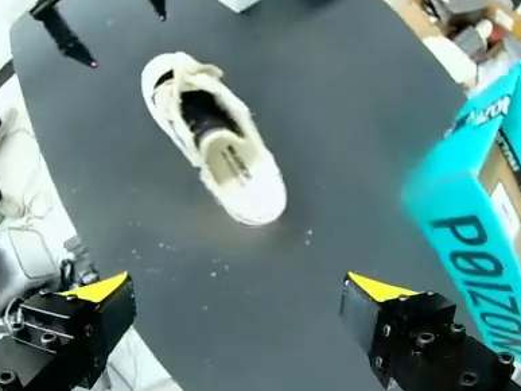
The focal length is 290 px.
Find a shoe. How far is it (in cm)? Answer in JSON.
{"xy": [213, 138], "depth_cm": 29.3}
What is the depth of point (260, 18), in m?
0.422
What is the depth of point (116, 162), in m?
0.369
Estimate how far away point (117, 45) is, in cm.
41.1
